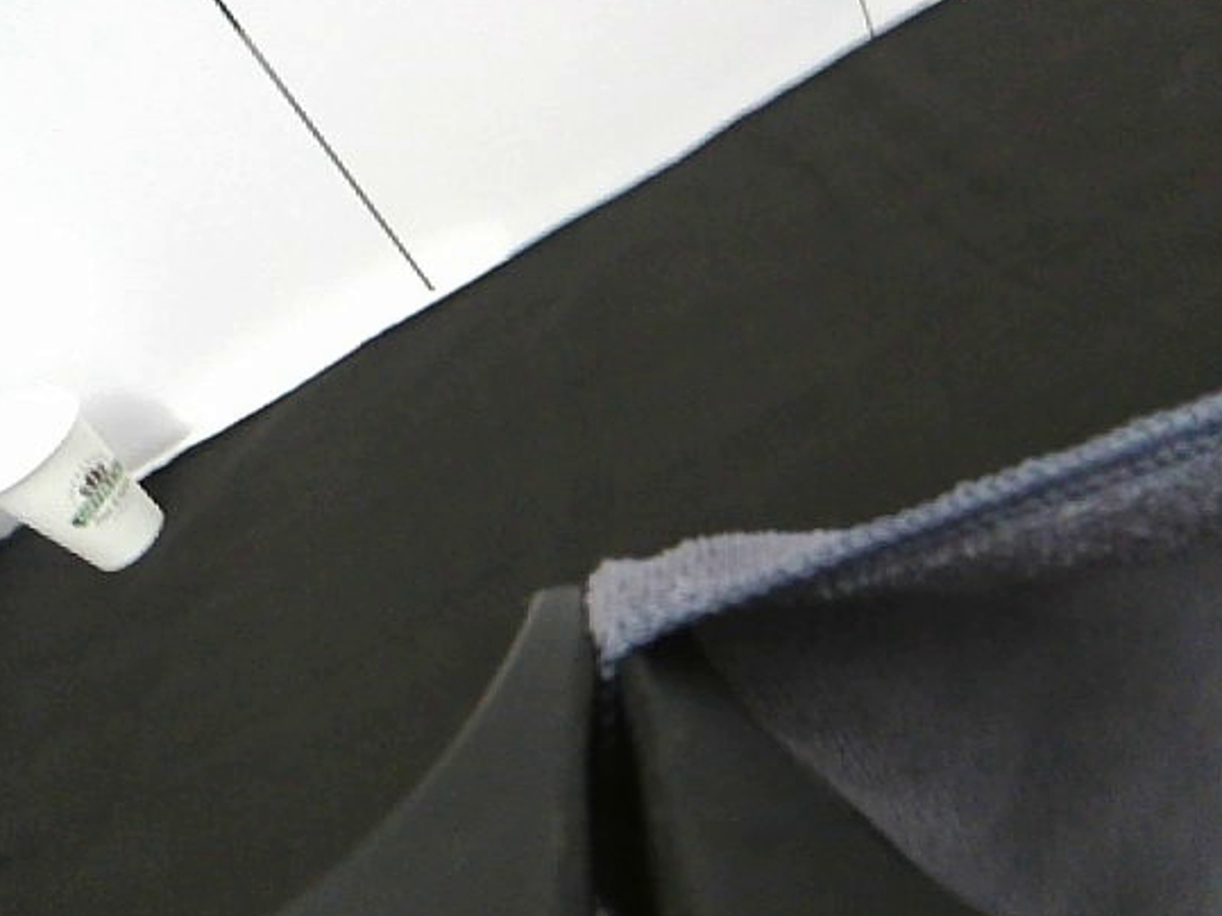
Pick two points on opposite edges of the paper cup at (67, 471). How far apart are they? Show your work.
Physical size: about 8.2 cm
Endpoints: (35, 532), (92, 426)
Size in pixels = sqrt((92 - 35)^2 + (532 - 426)^2) = 120 px
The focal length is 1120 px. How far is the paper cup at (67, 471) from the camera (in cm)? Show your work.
Depth = focal length * physical size / size in pixels = 1120 * 8.2 / 120 = 76.5 cm
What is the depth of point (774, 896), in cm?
6.5
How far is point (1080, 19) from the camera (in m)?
0.744
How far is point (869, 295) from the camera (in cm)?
64.9
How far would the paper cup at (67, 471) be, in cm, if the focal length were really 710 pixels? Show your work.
Depth = focal length * physical size / size in pixels = 710 * 8.2 / 120 = 48.5 cm
